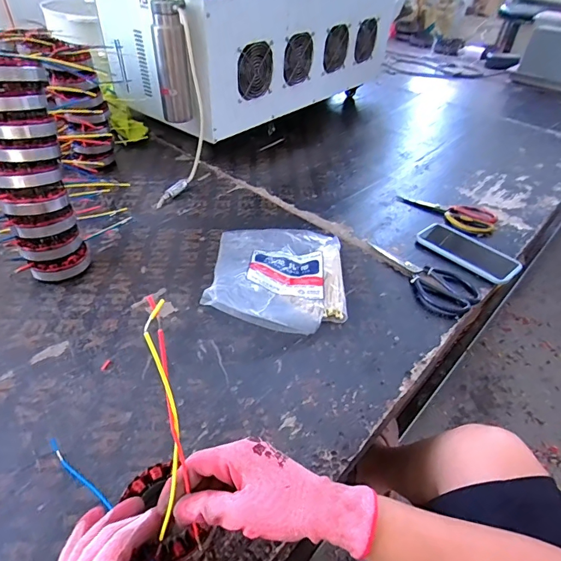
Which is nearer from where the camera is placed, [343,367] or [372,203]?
[343,367]

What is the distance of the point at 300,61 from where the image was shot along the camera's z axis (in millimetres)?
1021

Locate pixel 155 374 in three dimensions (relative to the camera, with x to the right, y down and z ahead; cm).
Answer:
(-15.2, 11.4, 50.1)

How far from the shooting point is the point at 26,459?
41.7cm

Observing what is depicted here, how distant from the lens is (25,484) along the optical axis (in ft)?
1.307

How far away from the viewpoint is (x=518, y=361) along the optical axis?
1.227m

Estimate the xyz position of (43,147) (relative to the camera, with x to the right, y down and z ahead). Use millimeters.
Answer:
(-321, -180, 559)

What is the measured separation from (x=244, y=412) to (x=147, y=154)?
0.721 m

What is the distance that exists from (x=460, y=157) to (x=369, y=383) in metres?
0.800

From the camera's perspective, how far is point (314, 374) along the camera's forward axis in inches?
20.33

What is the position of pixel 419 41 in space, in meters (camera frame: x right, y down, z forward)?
(0.657, -1.125, 1.942)

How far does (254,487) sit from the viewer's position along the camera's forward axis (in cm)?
30.9

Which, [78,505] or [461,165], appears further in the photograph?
[461,165]

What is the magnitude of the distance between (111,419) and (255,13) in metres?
0.805

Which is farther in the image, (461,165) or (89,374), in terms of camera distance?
(461,165)

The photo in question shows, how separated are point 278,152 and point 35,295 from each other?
64.3cm

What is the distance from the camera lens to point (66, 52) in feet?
2.495

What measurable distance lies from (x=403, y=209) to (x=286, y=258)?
1.034 feet

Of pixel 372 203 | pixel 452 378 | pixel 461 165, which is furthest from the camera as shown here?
pixel 452 378

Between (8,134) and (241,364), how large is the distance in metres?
0.420

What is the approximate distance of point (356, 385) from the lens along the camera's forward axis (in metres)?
0.507

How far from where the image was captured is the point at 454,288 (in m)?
0.641

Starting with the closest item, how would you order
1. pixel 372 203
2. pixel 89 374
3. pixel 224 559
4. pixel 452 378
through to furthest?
1. pixel 224 559
2. pixel 89 374
3. pixel 372 203
4. pixel 452 378
